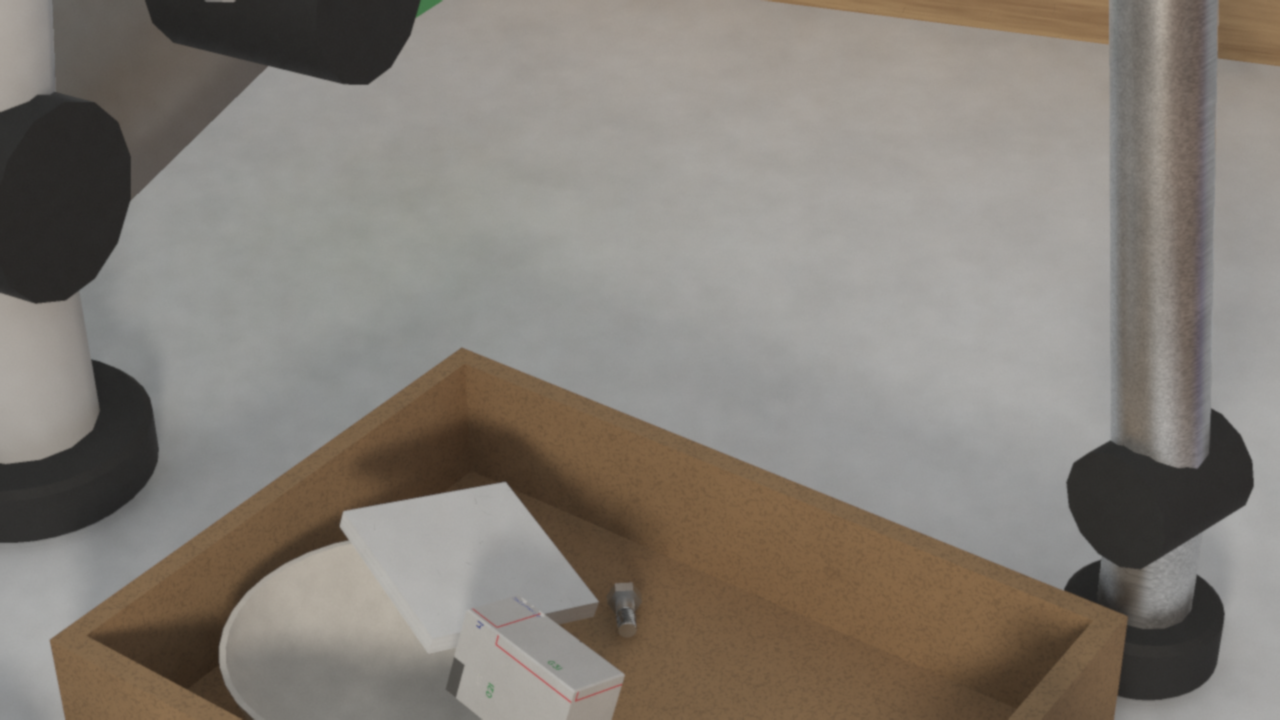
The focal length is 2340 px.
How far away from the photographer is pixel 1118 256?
1056 mm

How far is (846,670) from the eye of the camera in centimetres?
116.8

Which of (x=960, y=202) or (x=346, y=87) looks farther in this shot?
(x=346, y=87)

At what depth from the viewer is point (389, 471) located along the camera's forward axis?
1246mm

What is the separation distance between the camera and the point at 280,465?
1.32 meters

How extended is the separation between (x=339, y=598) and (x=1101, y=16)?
84.6 cm

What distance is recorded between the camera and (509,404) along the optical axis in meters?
1.26

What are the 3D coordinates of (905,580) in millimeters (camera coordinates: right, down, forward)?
(130, 108, 1148)

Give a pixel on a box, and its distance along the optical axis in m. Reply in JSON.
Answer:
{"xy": [528, 667], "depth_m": 1.024}

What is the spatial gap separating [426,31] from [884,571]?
0.78m

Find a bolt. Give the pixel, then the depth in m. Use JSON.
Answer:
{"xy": [625, 607], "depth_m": 1.191}

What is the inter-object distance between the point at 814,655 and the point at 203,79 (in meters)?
0.88

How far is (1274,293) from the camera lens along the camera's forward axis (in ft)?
4.80

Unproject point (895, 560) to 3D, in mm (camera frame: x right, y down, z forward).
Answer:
(125, 98, 1145)

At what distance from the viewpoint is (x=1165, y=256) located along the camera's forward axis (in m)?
1.04

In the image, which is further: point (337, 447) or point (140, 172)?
point (140, 172)

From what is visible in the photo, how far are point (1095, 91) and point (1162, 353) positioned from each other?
0.66 metres

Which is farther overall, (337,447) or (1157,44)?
(337,447)

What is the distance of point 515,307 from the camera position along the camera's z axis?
1.46m
